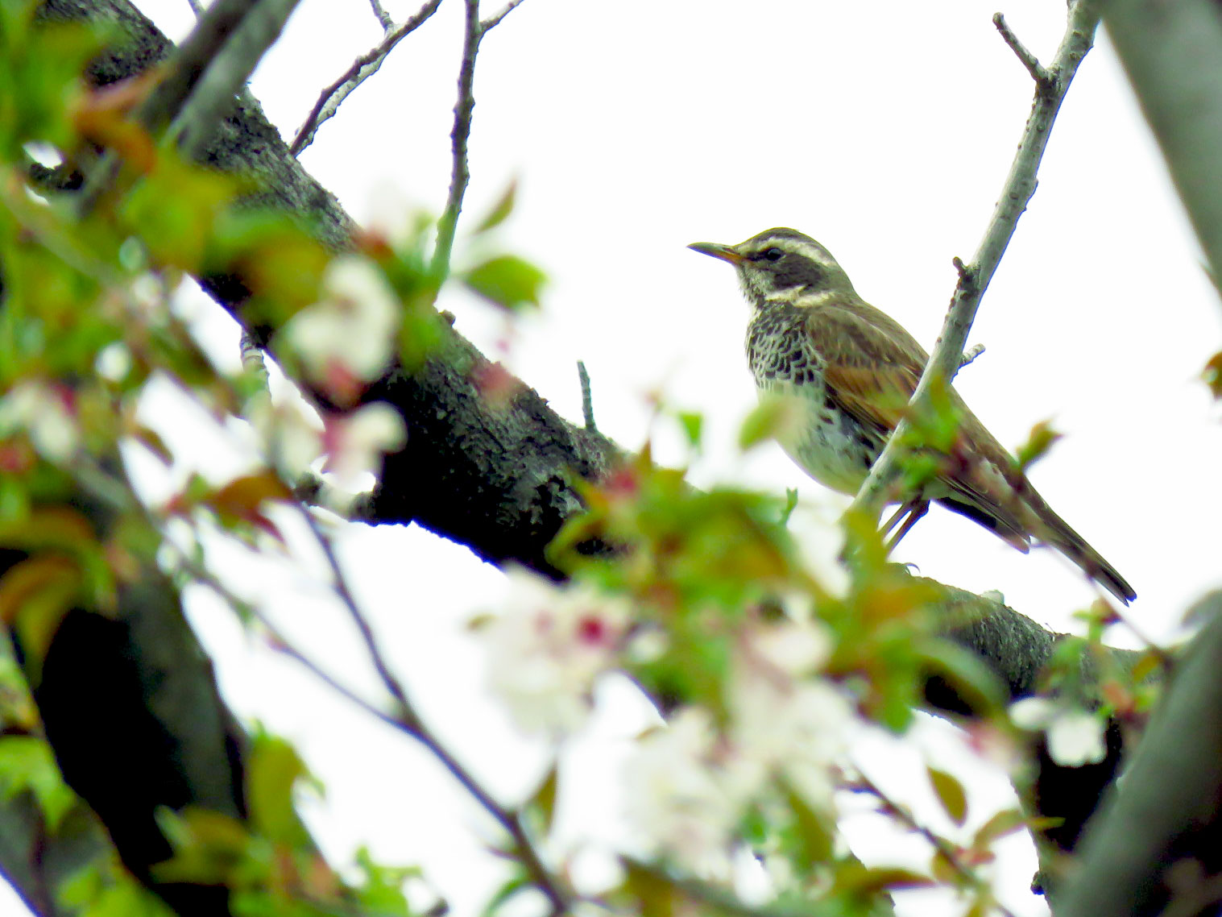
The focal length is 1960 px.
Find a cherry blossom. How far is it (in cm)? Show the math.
Location: (553, 650)
Edges: (529, 732), (572, 583)
Span in the image = sqrt((572 - 529)^2 + (732 - 583)^2) = 155 px
Actual span ≈ 4.7 cm
Distance from the camera = focal length * actual span / span in the image = 1960 * 4.7 / 155 = 59.4 cm
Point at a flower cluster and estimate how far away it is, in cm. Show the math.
Location: (743, 749)
Edges: (650, 850), (829, 637)
Span in the image = sqrt((829 - 650)^2 + (850 - 637)^2) = 278 px
Actual span ≈ 8.5 cm
Distance from the camera = focal length * actual span / span in the image = 1960 * 8.5 / 278 = 59.9 cm
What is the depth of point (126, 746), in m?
0.693
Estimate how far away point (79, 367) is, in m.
0.604
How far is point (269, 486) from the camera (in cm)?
60.6
